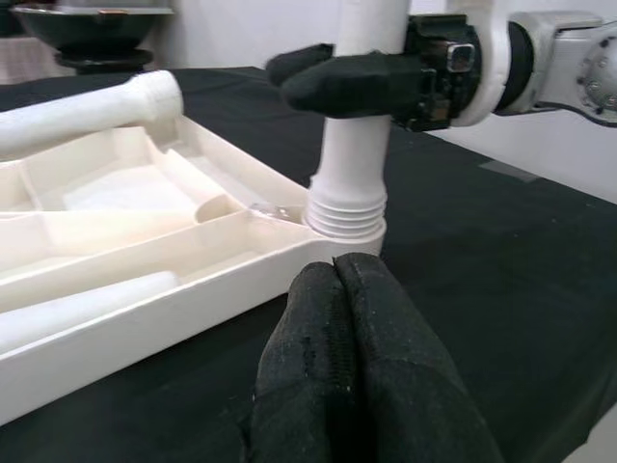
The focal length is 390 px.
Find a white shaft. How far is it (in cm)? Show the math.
Position in the image: (150, 96)
Endpoints: (82, 93), (92, 131)
Size in pixels = sqrt((92 - 82)^2 + (131 - 93)^2) = 39 px
Physical size: about 3.5 cm
Distance = focal length * physical size / size in pixels = 390 * 3.5 / 39 = 35.0 cm
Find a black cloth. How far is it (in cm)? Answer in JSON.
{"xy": [504, 260], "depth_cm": 28.7}
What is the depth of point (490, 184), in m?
0.41
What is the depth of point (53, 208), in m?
0.29
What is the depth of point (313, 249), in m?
0.21
